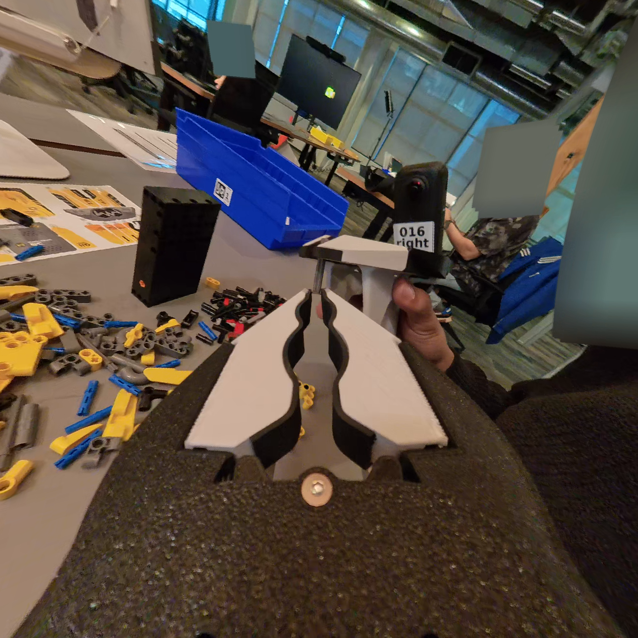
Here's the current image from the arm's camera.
Q1. distance camera the grey table seen at (41, 517)
A1. ~5.1 inches

Q2. depth from camera for the black perforated block seen at (172, 245)
A2. ~8.9 inches

Q3. Measure the blue bin seen at (262, 193) to the short grey rod seen at (319, 276), straight line.
A3. ~12.7 inches

